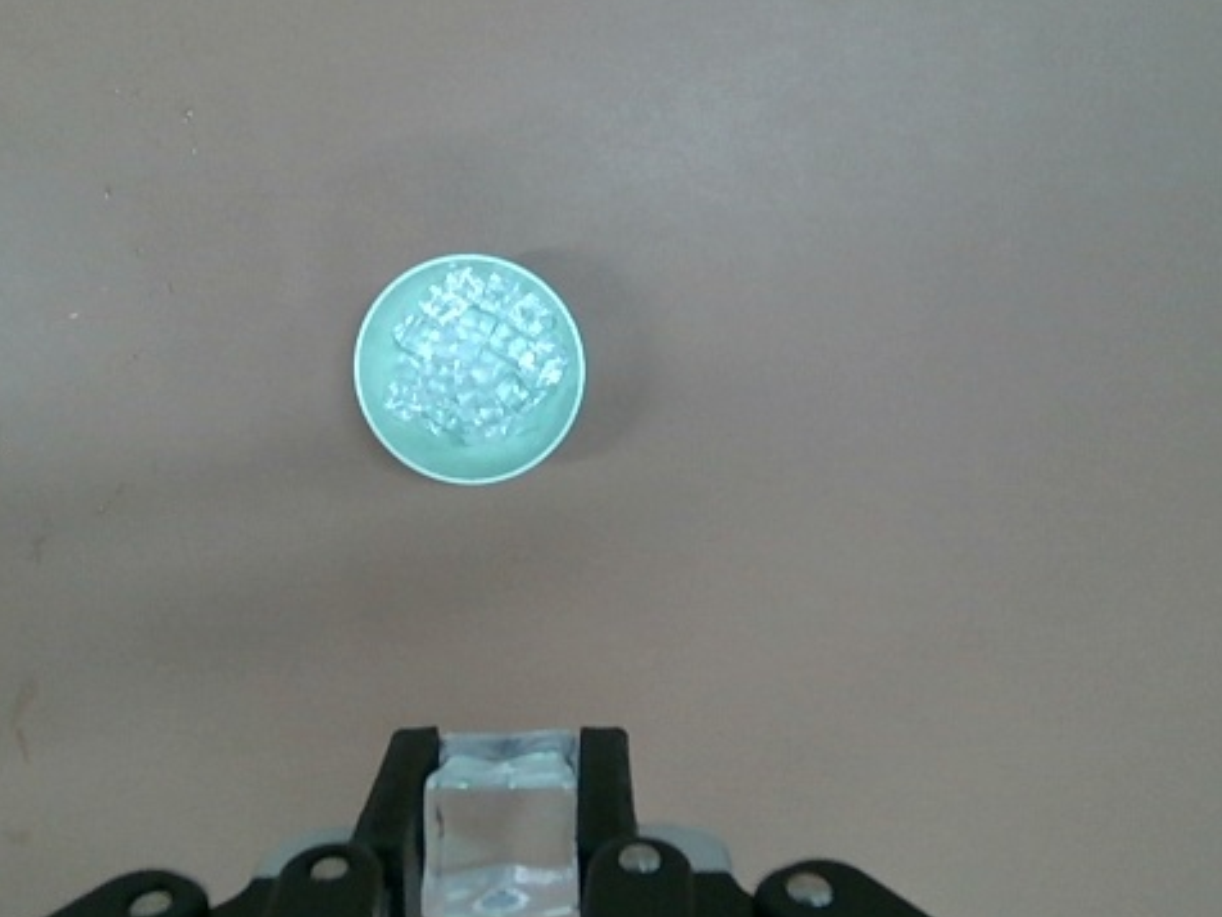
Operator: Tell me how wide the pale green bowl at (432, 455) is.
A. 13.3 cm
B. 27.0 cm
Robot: A
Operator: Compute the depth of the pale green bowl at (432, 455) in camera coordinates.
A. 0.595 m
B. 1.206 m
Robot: A
